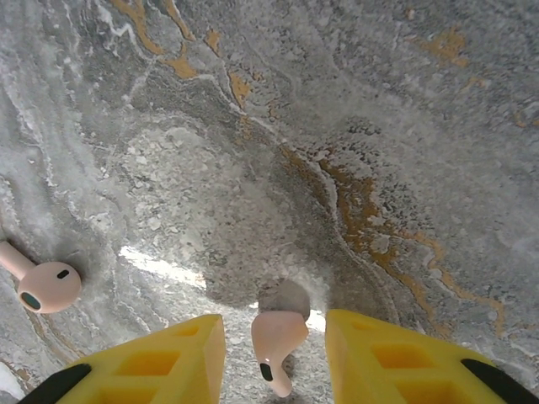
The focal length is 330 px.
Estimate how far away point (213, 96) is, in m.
0.084
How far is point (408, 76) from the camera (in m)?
0.076
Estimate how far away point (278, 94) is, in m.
0.081
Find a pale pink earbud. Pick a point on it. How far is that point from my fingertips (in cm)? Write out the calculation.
Where the fingertips would meet: at (274, 326), depth ≈ 9.3 cm
Pale pink earbud: at (49, 285), depth ≈ 9.7 cm
Forward = object depth − fingertip depth = 9.7 − 9.3 = 0.4 cm
Right of the fingertips ≈ -6.7 cm
Down from the fingertips ≈ -1.1 cm
Total distance = √(forward² + right² + down²) = √(0.4² + (-6.7)² + (-1.1)²) = 6.8 cm
